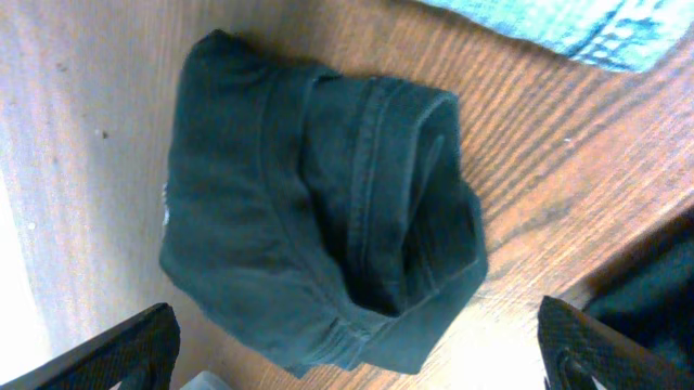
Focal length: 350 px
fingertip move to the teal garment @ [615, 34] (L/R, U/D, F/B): 0.061 m to the right / 0.071 m up / 0.015 m forward
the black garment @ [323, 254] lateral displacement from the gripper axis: 0.008 m to the left
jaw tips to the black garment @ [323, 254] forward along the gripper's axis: 0.042 m
